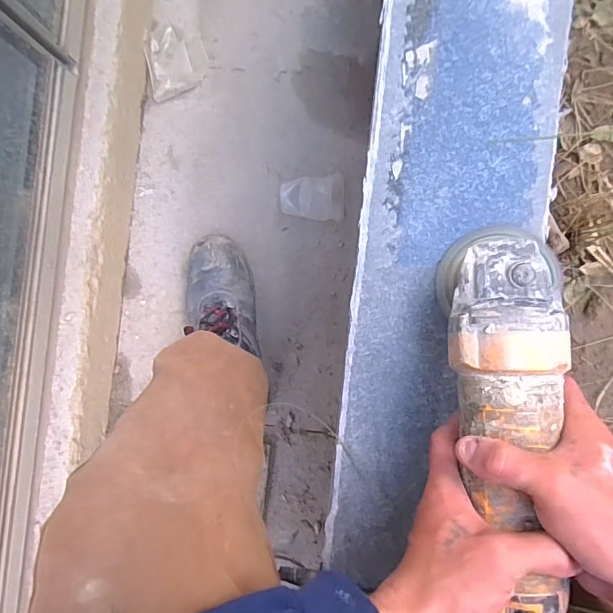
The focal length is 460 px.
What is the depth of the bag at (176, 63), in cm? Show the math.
Opposite edges: (165, 22), (165, 102)
Real size ≈ 13.5 cm
Apparent size = 102 - 22 = 80 px
Distance = focal length * real size / apparent size = 460 * 13.5 / 80 = 77.6 cm
